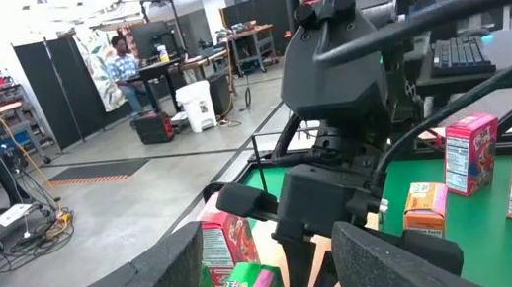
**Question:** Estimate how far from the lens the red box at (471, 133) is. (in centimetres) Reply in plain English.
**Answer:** From the viewpoint of this photo, the red box at (471, 133) is 50.1 cm away.

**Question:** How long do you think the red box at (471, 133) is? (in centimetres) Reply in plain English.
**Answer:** The span of the red box at (471, 133) along its longest direction is 13.7 cm.

